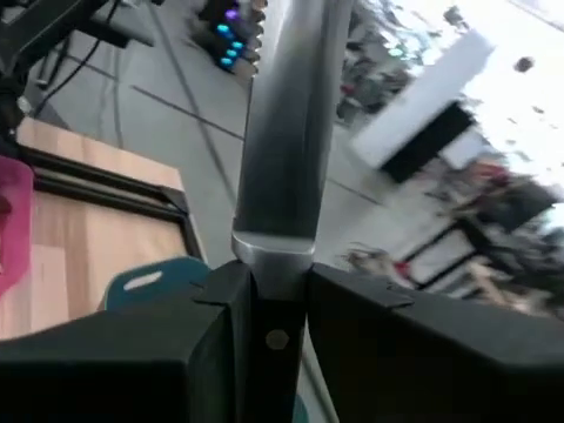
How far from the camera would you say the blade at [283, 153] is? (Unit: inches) 3.8
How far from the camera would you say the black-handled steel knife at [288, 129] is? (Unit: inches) 3.8
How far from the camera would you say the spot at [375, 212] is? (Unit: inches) 201.4
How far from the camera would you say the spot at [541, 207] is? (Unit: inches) 137.4
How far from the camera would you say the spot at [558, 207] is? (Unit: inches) 142.2
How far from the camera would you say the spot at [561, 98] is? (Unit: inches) 169.8
